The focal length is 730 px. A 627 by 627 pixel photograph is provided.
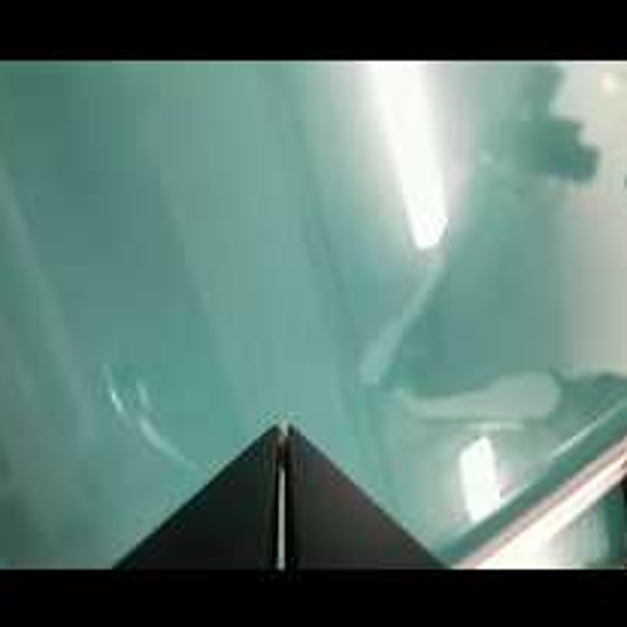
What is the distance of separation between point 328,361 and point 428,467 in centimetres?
12.8

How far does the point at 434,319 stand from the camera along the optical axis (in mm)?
496

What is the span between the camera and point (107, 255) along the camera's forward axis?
0.368m

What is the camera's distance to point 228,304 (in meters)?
0.410

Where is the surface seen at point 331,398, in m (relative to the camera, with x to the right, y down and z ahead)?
(0.012, 0.054, 0.463)

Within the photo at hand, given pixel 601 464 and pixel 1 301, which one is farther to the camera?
pixel 601 464

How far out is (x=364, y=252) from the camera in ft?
1.490

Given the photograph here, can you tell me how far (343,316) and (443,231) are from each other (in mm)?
92

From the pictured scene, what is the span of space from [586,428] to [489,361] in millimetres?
141

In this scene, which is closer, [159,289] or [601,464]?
[159,289]

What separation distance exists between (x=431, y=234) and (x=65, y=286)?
237 millimetres

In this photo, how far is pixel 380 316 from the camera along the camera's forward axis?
470 millimetres

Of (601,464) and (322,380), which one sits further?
(601,464)

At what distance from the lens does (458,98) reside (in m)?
0.467

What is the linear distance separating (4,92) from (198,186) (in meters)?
0.104

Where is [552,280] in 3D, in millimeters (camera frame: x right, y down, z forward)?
(178, -25, 549)

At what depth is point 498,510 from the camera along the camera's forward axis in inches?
22.68

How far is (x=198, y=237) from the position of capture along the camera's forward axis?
0.393 metres

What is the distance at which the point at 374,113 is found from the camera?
1.433ft

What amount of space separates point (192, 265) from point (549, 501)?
38.2 centimetres

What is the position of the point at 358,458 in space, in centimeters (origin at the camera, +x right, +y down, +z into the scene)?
(3.0, 9.7, 48.6)
